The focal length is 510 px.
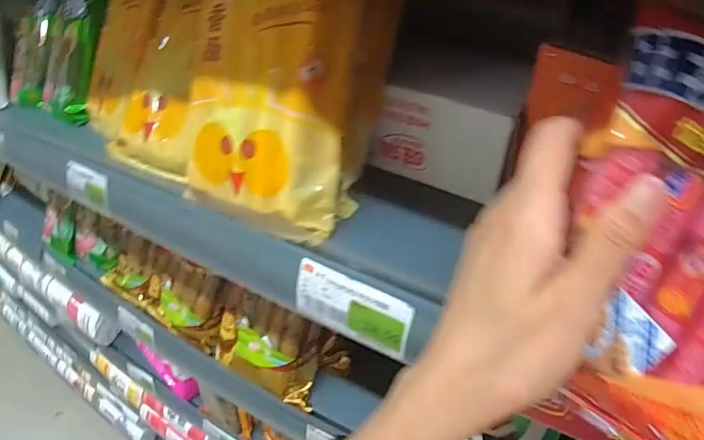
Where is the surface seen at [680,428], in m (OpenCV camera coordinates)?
(0.135, 0.083, 0.164)

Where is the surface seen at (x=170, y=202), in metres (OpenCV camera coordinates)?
(-0.142, -0.018, 0.382)

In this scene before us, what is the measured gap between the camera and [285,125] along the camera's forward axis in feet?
0.986

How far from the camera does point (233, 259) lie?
354 mm

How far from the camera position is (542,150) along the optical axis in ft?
0.617

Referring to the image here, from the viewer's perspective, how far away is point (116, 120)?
1.435 feet

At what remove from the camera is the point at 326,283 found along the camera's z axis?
0.316 m

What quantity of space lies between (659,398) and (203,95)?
1.047 feet

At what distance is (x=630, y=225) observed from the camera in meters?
0.165

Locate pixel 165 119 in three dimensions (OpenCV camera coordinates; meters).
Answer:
(-0.150, -0.085, 0.383)

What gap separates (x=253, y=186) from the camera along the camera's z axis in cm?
32.6

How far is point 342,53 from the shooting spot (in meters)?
0.296

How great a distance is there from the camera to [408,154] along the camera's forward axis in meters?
0.365
